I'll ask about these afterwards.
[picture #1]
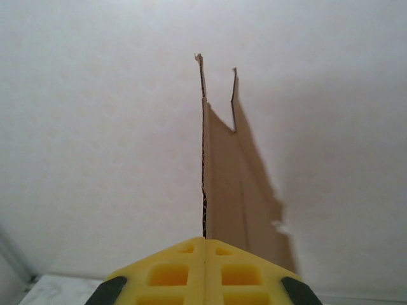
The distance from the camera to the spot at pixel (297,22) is thirty-three centimetres.
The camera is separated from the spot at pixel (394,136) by thirty-nine centimetres.
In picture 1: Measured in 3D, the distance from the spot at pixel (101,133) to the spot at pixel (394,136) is fifty-two centimetres.
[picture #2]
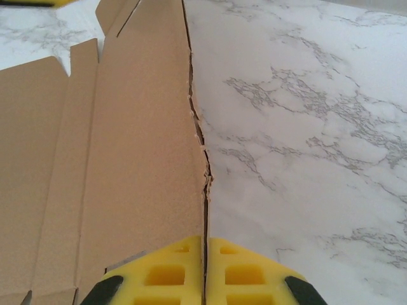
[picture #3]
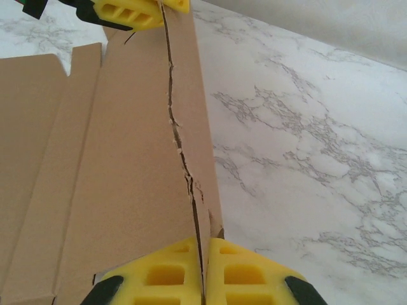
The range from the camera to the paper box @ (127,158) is twenty-six centimetres.
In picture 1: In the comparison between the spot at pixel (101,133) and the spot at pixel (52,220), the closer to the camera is the spot at pixel (101,133).
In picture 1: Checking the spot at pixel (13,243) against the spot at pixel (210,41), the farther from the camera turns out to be the spot at pixel (13,243).
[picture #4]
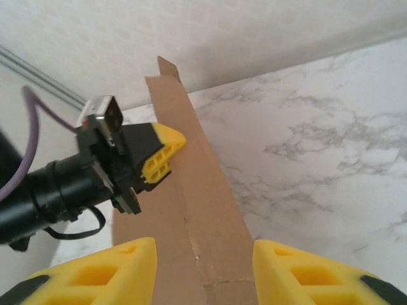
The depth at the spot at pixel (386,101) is thirty-three centimetres.
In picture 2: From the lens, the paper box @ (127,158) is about twenty-five centimetres away.
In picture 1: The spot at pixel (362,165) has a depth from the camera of forty-two centimetres.
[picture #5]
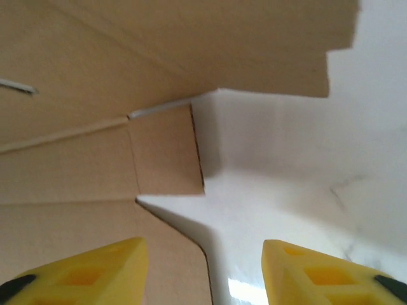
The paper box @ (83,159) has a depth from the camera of seventeen centimetres.
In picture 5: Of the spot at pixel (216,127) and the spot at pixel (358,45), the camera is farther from the spot at pixel (216,127).
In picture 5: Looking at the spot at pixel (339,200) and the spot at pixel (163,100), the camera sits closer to the spot at pixel (339,200).
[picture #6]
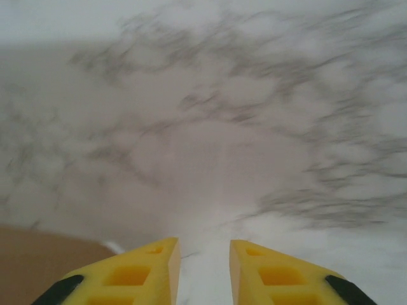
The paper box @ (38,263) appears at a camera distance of eighteen centimetres.
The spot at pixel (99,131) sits nineteen centimetres from the camera.
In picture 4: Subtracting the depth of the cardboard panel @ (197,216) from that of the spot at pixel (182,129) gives eight centimetres.
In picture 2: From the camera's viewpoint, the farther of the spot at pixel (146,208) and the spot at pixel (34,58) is the spot at pixel (34,58).
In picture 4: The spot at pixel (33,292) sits six centimetres from the camera.
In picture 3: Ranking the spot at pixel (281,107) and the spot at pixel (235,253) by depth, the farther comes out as the spot at pixel (281,107).
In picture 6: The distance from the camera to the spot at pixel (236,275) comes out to eight centimetres.
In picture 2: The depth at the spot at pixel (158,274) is seven centimetres.
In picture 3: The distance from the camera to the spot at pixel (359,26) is thirty-four centimetres.
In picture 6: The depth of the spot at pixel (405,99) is fifteen centimetres.
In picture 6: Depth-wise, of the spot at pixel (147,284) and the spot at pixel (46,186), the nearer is the spot at pixel (147,284).
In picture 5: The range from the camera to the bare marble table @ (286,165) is eleven centimetres.
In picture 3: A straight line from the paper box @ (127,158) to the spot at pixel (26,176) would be twelve centimetres long.
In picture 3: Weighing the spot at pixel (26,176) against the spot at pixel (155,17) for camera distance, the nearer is the spot at pixel (155,17).
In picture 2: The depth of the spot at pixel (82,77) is thirty-three centimetres.
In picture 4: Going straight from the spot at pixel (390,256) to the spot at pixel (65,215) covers thirty-three centimetres.
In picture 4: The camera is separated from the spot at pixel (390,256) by twenty-six centimetres.
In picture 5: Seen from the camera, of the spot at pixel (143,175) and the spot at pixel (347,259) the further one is the spot at pixel (143,175).
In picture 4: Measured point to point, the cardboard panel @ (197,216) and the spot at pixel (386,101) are thirty centimetres apart.
